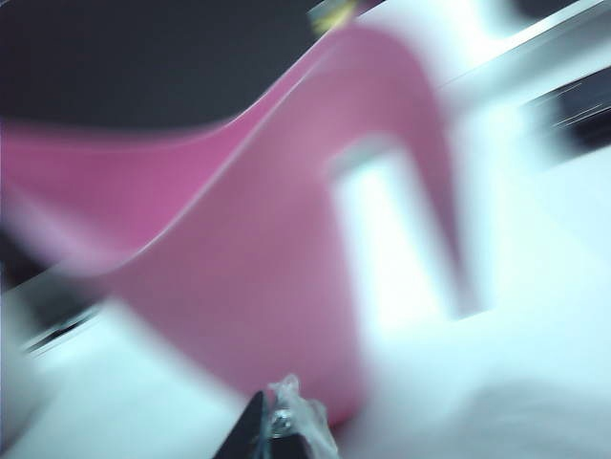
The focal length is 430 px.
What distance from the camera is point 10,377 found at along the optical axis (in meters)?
0.41

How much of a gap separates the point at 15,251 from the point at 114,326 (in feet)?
0.73

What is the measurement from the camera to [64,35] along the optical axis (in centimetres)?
52.2

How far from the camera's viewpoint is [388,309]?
341 millimetres

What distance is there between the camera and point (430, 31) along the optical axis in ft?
1.88

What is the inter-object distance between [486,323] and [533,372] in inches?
1.77

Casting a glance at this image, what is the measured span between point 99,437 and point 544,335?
1.195 feet

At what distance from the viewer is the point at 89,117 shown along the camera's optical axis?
571 mm

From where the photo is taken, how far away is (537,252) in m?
0.32

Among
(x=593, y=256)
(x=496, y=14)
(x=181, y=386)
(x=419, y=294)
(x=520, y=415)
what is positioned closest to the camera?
(x=520, y=415)

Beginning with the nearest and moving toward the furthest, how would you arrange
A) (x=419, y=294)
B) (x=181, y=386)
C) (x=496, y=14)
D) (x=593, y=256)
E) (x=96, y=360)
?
(x=593, y=256)
(x=419, y=294)
(x=181, y=386)
(x=96, y=360)
(x=496, y=14)

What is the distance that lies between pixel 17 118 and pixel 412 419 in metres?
0.59

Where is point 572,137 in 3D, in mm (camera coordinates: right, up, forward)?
(231, 80, 385)

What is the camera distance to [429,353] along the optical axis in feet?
0.97

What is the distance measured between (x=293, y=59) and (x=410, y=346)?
1.357 feet

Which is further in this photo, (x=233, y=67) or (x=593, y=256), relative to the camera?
(x=233, y=67)

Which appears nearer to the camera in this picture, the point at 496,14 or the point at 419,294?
the point at 419,294

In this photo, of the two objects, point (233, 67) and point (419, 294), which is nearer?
point (419, 294)

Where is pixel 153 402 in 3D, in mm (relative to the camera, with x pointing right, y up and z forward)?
(-138, -152, 383)

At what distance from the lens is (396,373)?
0.29 m

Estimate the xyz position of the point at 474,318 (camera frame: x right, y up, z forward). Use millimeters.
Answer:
(112, -62, 299)

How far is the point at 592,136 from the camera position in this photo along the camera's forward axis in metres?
0.38

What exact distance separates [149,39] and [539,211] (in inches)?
18.79
